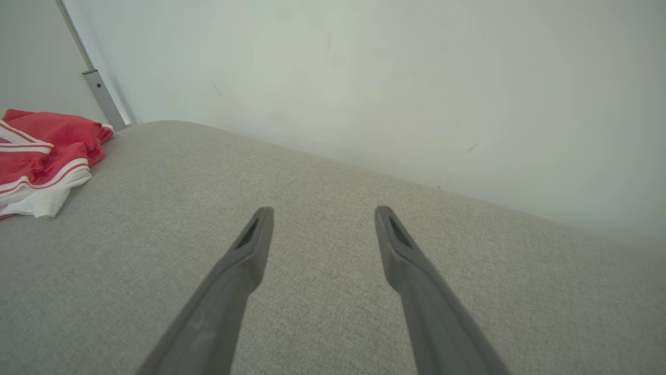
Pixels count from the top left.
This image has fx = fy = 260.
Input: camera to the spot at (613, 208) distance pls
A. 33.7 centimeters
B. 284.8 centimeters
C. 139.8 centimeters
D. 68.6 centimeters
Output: A. 33.7 centimeters
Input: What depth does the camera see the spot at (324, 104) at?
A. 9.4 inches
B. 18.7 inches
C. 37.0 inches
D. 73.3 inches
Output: B. 18.7 inches
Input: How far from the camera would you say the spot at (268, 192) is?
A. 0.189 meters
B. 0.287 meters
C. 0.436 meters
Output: B. 0.287 meters
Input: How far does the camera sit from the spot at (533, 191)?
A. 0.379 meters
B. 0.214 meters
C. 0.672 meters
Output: A. 0.379 meters
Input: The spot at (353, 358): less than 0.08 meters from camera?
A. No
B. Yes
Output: A. No
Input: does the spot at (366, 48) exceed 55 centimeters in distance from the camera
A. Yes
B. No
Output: B. No
